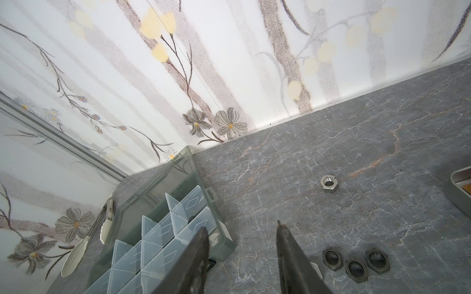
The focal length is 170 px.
Q: With the camera held level facing south, which way from centre lies the black hex nut near (x=376, y=257), west or east?
A: west
Q: Treating the picture as a map oriented with north at the top, which is further south: the black hex nut near (x=376, y=257) or the silver nut near (x=329, y=183)?
A: the black hex nut
Q: If you faced the camera, which of your ears, right or left, would be nearer to the silver nut near (x=329, y=183)?
A: left
Q: If the picture loses rows of pixels from its bottom, does the black hex nut near (x=376, y=257) outlast the silver nut near (x=329, y=183)?
A: no
Q: Between saying the silver nut near (x=329, y=183) is on the photo's right and saying it is on the photo's left, which is the mistake, the first or the second?
A: the second
